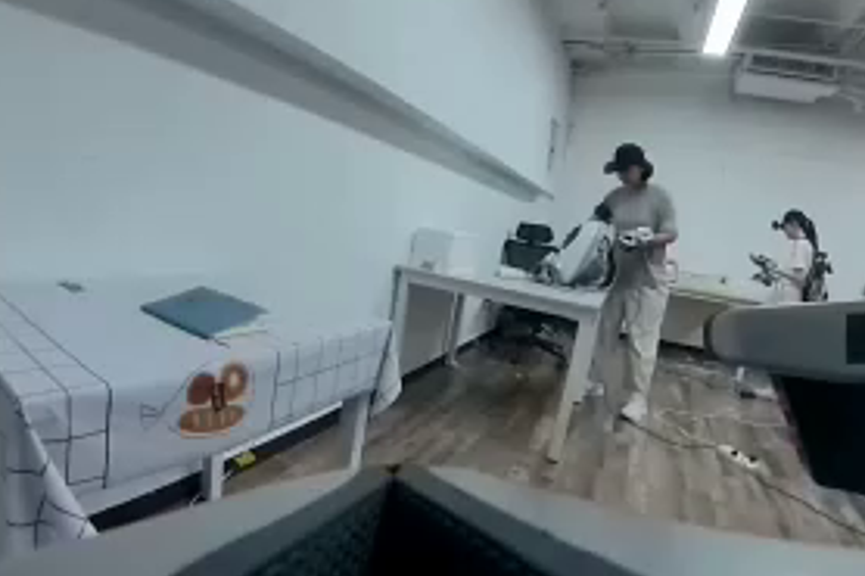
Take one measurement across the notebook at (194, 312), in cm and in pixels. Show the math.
Real size ~ 21.4 cm
Endpoints: (147, 312), (262, 312)
Size in pixels = 262 - 147 = 115 px
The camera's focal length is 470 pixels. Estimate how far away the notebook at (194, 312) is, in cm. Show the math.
Depth = focal length * real size / size in pixels = 470 * 21.4 / 115 = 87.5 cm
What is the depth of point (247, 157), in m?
1.378
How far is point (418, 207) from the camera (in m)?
2.459
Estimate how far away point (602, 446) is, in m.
2.200
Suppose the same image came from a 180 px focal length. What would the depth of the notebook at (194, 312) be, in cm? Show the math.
Depth = focal length * real size / size in pixels = 180 * 21.4 / 115 = 33.5 cm
